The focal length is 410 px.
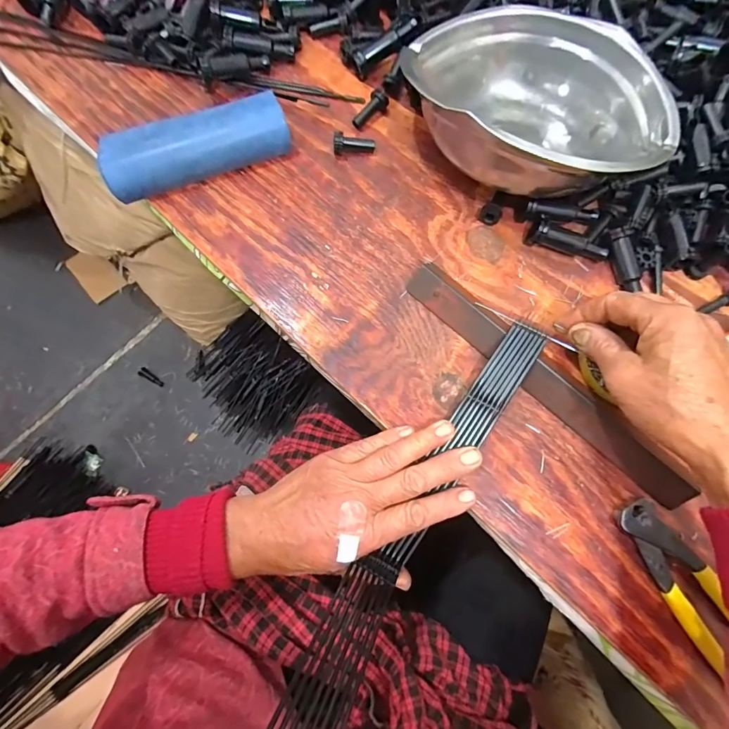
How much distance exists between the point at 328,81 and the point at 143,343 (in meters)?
0.944

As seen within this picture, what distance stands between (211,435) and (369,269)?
0.844 meters

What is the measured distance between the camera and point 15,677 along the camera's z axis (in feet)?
2.883

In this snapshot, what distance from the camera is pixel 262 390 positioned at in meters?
0.944

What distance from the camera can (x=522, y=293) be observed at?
351 mm

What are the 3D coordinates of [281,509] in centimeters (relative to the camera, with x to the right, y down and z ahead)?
(-6.1, 10.5, 29.5)

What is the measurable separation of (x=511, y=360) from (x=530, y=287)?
78 mm

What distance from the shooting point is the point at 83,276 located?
46.12 inches

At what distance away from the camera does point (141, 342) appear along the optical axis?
3.681ft

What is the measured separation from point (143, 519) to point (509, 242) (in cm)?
36.8

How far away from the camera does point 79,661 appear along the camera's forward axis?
0.928 metres

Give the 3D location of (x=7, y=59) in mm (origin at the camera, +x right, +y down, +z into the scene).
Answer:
(-352, -301, 400)

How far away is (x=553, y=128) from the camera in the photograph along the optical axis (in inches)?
14.71

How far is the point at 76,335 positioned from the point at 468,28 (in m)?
1.170

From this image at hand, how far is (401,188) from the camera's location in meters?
0.374

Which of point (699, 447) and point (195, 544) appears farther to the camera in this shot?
point (195, 544)

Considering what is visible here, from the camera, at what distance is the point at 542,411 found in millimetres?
327

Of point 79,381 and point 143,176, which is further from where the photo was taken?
point 79,381

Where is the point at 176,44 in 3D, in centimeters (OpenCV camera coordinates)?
(-18.3, -31.0, 39.3)

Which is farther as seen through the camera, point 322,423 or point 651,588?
point 322,423

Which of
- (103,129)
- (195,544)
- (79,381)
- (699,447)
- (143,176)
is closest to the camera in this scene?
(699,447)

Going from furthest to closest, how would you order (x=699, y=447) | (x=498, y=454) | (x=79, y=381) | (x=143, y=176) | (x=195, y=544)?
(x=79, y=381)
(x=143, y=176)
(x=498, y=454)
(x=195, y=544)
(x=699, y=447)

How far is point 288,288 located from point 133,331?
95.6 cm
